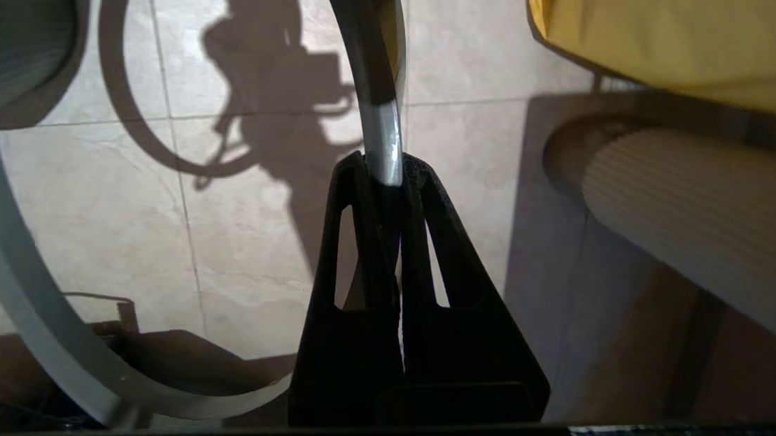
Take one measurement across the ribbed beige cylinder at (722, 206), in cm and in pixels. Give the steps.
Physical size ≈ 14.3 cm
Edge pixels: (680, 272), (758, 151)
Apparent size = √((758 - 680)² + (272 - 151)²) = 144 px
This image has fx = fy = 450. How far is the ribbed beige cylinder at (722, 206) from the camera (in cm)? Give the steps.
Depth = focal length × physical size / apparent size = 450 × 14.3 / 144 = 44.7 cm
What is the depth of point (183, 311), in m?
0.662
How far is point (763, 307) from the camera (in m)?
0.387
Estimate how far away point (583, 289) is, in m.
0.783
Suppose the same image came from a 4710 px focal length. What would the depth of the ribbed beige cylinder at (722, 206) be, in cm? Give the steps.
Depth = focal length × physical size / apparent size = 4710 × 14.3 / 144 = 467.7 cm
